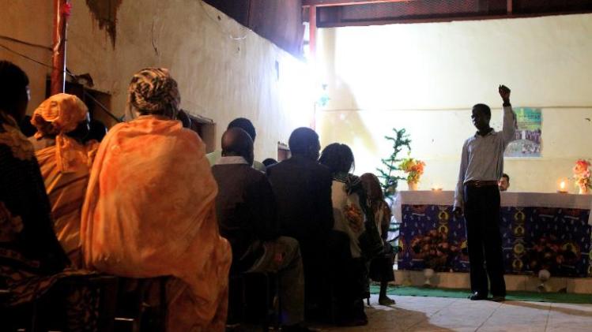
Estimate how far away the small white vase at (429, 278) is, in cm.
777.0
